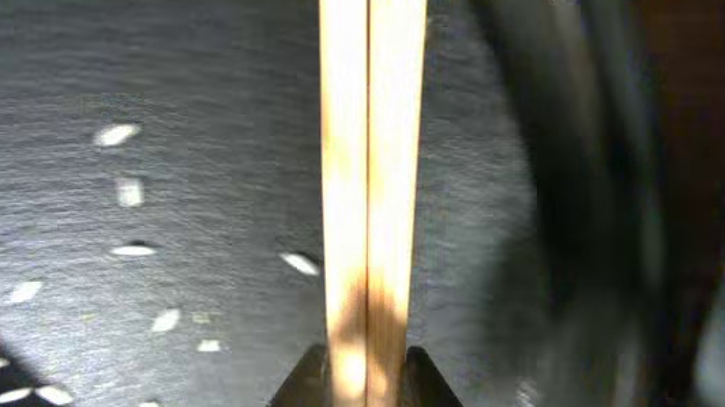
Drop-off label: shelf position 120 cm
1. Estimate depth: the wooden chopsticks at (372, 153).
80 mm
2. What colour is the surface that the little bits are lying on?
Dark grey, almost black.
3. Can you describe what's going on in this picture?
A pair of pale, straight wooden sticks runs down the middle of a close-up view, with dark gripper tips at the bottom edge. Small white bits are scattered over a dark surface on the left, and a blurry dark curved shape fills much of the right side.
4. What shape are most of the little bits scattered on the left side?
Most of them are small and elongated, a bit like grains of rice.
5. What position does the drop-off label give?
120 cm
